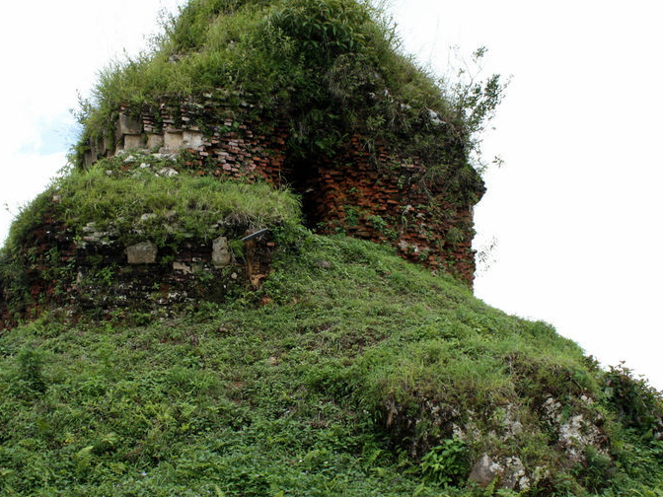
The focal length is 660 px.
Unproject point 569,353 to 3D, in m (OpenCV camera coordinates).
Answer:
(2.76, 1.22, 7.90)

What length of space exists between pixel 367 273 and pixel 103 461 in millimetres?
4923

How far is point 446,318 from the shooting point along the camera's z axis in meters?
7.81

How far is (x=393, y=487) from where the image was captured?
198 inches

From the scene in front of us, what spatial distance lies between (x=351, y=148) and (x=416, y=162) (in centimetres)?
118

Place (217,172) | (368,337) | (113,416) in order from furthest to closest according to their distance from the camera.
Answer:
(217,172)
(368,337)
(113,416)

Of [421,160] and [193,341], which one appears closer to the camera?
[193,341]

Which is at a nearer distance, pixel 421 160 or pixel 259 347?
pixel 259 347

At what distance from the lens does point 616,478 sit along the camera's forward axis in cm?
552

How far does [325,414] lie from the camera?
19.5ft

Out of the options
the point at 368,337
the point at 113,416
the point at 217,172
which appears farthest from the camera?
the point at 217,172

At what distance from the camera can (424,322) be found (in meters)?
7.62

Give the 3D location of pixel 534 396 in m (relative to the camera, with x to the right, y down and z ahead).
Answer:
(1.74, 1.28, 5.83)

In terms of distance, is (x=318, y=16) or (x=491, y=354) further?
(x=318, y=16)

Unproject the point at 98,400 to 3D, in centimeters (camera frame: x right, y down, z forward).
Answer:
(-216, 141, 604)

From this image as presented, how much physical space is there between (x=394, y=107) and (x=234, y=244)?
14.7 ft

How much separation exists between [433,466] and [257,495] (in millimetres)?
1367

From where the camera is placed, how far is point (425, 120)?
461 inches

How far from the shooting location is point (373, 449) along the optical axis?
18.0 feet

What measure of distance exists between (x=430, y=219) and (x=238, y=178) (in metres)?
3.45

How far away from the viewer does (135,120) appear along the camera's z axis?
10250mm

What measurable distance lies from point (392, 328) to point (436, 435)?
7.03 ft

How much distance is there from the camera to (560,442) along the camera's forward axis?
18.3 feet
